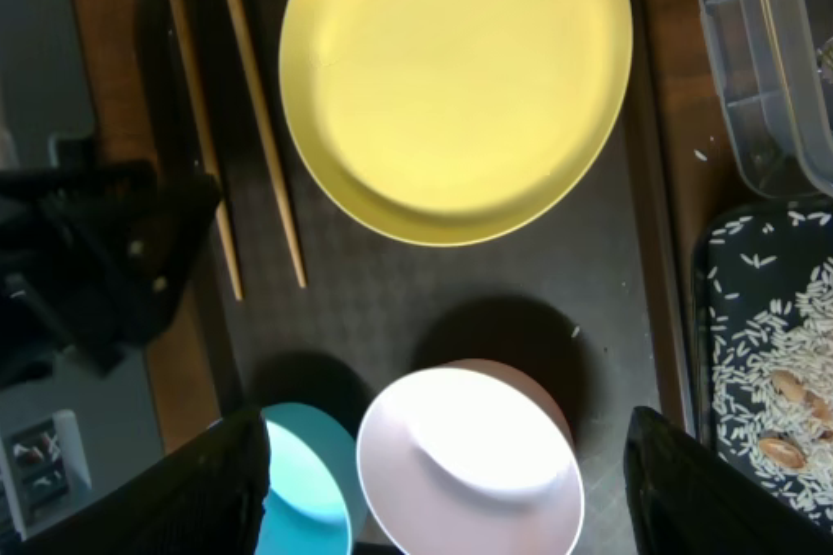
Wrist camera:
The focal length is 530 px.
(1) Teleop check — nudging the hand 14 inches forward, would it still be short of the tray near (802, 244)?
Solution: No
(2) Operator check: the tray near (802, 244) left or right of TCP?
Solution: My answer: right.
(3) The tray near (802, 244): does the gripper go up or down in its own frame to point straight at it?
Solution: Move down.
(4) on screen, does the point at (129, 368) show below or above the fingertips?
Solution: In the camera image, the point at (129, 368) is above the fingertips.
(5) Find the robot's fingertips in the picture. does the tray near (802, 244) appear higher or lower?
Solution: The tray near (802, 244) is higher in the picture.
